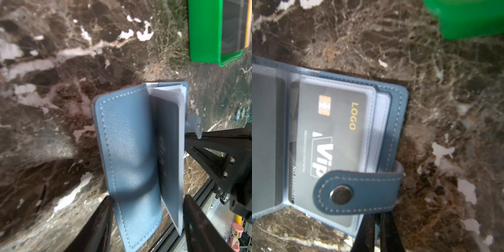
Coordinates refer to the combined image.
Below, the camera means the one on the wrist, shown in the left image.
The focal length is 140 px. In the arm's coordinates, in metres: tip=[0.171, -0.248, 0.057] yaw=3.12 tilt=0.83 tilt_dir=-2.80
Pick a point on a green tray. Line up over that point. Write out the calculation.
Green tray: at (204, 33)
Where the gripper would land: (134, 195)
Error right in the picture ≈ 0.111 m
Error up in the picture ≈ 0.128 m
Picture right, in the arm's axes = (cos(yaw), sin(yaw)) = (cos(3.12), sin(3.12)) = (-1.000, 0.022)
Picture up, in the arm's axes = (-sin(yaw), cos(yaw)) = (-0.022, -1.000)
Move = error right × picture right + error up × picture up = 0.111 × (-1.000, 0.022) + 0.128 × (-0.022, -1.000) = (-0.114, -0.126) m
New position = tip + move = (0.171, -0.248) + (-0.114, -0.126) = (0.057, -0.374) m
Distance to move = √((-0.114)² + (-0.126)²) = 0.170 m
Lined up before moving (within 0.02 m)? 0.170 ≥ 0.02, so no
